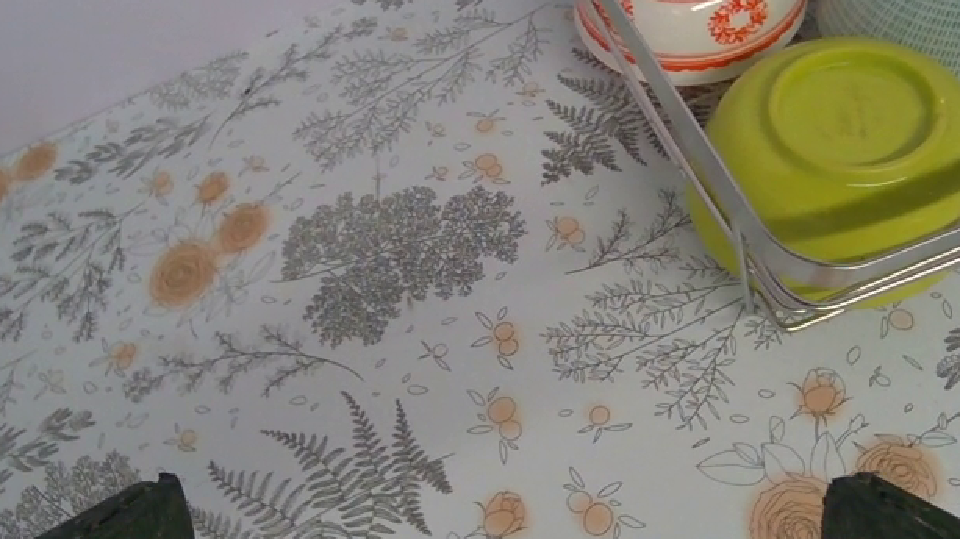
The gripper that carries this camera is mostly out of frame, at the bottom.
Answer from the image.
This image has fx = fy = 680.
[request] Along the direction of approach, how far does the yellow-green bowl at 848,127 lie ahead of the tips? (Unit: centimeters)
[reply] 16.9 cm
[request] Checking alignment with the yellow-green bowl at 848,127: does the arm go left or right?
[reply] right
